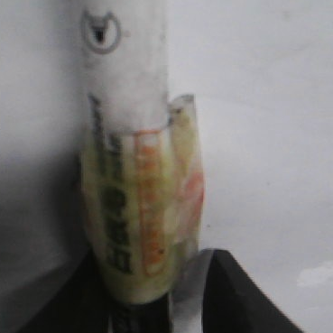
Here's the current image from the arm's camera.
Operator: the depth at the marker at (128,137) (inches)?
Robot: roughly 2.9 inches
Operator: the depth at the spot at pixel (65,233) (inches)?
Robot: roughly 4.5 inches
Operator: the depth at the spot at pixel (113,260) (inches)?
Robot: roughly 3.5 inches
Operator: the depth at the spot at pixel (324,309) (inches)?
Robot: roughly 5.7 inches
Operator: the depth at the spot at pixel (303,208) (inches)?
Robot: roughly 4.9 inches
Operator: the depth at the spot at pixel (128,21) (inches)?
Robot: roughly 2.7 inches
